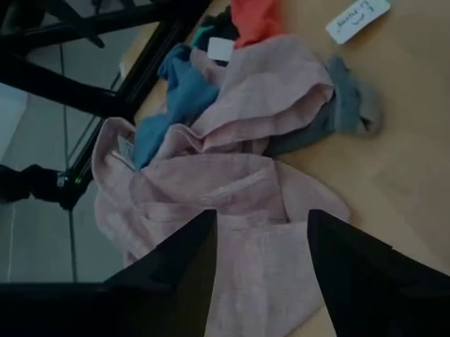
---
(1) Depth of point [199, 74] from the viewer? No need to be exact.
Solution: 326 millimetres
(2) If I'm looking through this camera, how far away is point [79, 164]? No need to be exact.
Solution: 668 millimetres
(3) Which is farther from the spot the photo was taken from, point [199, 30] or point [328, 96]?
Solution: point [199, 30]
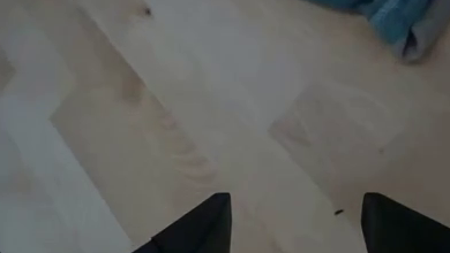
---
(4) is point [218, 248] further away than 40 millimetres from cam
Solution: yes
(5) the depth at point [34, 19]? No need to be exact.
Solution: 349 millimetres
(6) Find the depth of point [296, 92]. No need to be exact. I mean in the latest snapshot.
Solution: 231 millimetres
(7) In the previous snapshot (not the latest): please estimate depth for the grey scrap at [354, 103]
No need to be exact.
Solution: 241 millimetres
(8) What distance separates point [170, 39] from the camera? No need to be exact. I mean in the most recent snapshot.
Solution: 279 millimetres
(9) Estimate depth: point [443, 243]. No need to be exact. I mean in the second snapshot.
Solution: 68 millimetres
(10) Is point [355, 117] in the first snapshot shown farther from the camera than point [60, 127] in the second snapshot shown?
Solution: no
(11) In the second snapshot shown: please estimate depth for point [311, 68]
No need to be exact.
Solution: 228 millimetres
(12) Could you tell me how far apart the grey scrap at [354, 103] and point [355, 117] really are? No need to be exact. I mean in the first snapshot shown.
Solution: 12 millimetres
